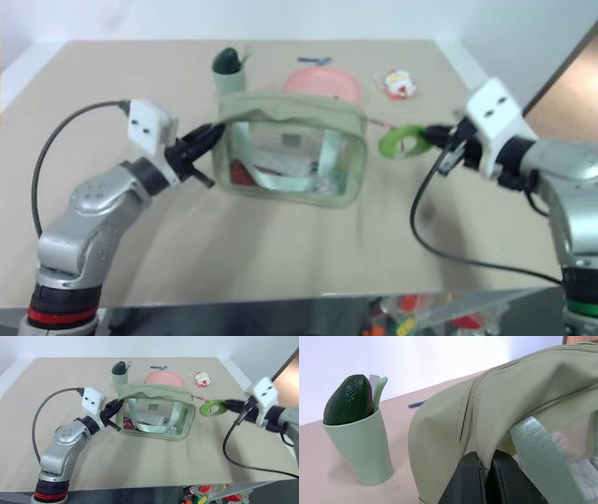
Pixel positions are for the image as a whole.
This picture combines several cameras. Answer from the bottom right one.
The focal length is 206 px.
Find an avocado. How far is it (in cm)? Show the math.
Position in the image: (348, 399)
Edges: (345, 378), (348, 423)
Span in pixels = √((348 - 345)² + (423 - 378)²) = 45 px
Actual span ≈ 5.3 cm
Depth = focal length × actual span / span in pixels = 206 × 5.3 / 45 = 24.3 cm
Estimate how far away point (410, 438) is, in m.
0.15
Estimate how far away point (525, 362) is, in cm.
12.0
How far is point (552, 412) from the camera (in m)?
0.11
